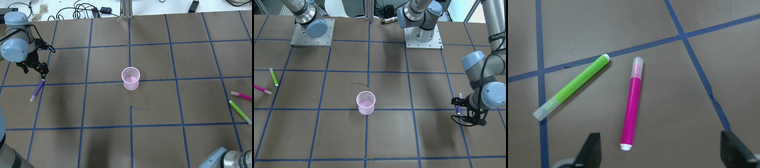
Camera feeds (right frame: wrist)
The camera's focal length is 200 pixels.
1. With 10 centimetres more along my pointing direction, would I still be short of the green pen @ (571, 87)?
yes
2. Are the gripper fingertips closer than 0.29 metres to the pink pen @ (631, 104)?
yes
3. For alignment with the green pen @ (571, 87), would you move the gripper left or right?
left
